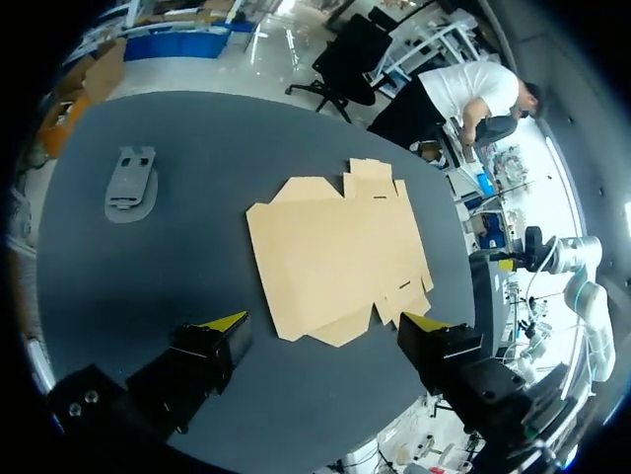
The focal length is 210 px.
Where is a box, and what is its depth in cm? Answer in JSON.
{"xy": [334, 257], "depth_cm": 32.5}
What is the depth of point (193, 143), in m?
0.236
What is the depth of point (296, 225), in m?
0.301
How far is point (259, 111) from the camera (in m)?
0.316
